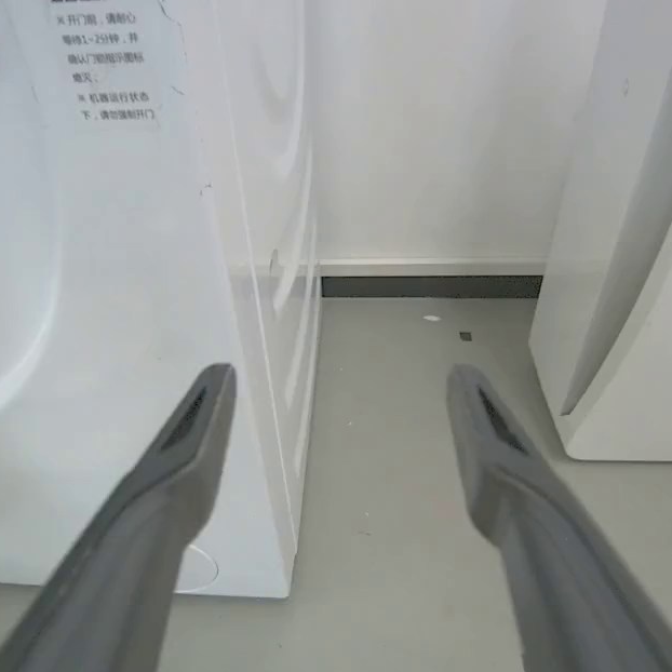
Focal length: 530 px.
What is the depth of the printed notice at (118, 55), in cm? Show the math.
True span ≈ 3.7 cm
Opposite edges: (58, 62), (152, 52)
Span in the image = √((152 − 58)² + (62 − 52)²) = 95 px
Depth = focal length × true span / span in the image = 530 × 3.7 / 95 = 20.6 cm
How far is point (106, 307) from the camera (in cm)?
27.3
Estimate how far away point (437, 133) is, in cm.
71.5
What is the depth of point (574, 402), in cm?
59.6
